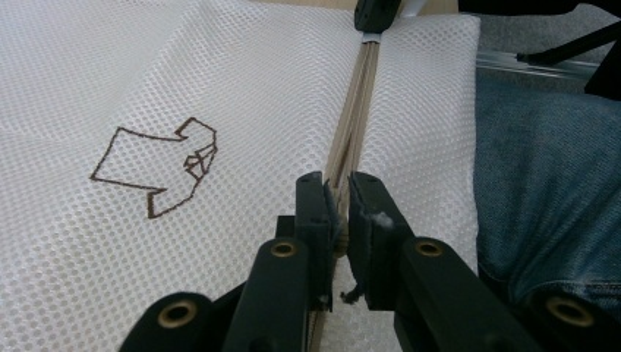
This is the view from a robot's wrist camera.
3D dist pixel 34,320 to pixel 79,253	3.0 centimetres
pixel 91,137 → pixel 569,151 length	31.3 centimetres
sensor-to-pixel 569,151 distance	22.7 centimetres
